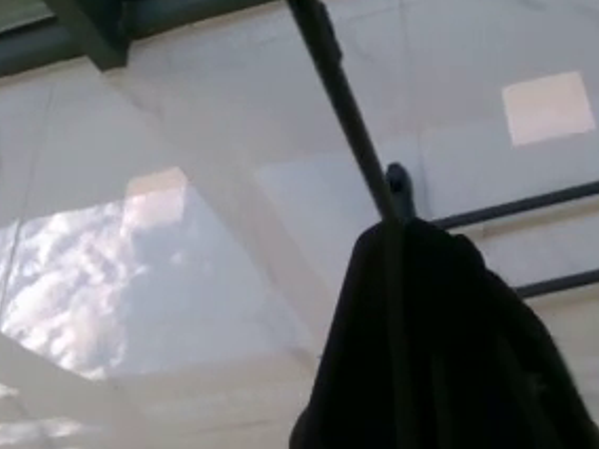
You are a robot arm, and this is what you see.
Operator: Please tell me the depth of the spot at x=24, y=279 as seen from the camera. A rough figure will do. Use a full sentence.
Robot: The spot at x=24, y=279 lies at roughly 1.3 m from the camera.
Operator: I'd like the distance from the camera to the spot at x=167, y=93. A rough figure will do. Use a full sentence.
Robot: Measured from the camera, the spot at x=167, y=93 is 1.4 m away.
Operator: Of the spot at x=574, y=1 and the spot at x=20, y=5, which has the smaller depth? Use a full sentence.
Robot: Out of the spot at x=574, y=1 and the spot at x=20, y=5, closest to the camera is the spot at x=574, y=1.
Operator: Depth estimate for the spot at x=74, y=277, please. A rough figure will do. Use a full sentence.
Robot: The camera is separated from the spot at x=74, y=277 by 1.2 m.
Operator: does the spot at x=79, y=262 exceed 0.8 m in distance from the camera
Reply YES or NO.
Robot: YES.
